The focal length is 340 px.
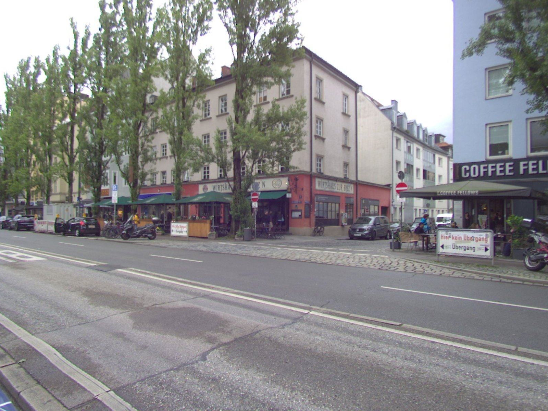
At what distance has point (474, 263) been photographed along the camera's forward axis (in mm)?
10841

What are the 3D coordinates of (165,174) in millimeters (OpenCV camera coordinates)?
(-11999, -3312, 36864)

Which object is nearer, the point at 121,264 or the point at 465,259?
the point at 121,264

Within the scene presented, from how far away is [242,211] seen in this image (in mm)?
21361

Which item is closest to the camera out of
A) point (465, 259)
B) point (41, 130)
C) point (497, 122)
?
point (465, 259)

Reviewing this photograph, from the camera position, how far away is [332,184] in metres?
29.3

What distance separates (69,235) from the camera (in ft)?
82.3

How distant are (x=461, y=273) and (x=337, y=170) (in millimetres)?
20705

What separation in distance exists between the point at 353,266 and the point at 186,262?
5.29 metres

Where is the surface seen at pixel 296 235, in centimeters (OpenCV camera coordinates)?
(168, 219, 2584)

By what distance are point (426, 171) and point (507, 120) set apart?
35.8 meters

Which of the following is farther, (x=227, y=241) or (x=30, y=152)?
(x=30, y=152)

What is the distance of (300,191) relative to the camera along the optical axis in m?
25.9

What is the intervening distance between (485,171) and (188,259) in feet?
52.8

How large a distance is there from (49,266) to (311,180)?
20.3m

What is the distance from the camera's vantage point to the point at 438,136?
65.3m

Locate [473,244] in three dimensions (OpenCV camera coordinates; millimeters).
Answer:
(5862, 1110, 10591)

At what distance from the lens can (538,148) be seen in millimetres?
19872

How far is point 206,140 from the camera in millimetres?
32654

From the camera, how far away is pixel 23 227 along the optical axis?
103 ft

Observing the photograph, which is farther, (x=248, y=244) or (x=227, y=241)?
(x=227, y=241)

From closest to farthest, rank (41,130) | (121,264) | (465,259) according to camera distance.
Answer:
(121,264), (465,259), (41,130)

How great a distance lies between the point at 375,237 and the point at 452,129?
9.37 meters
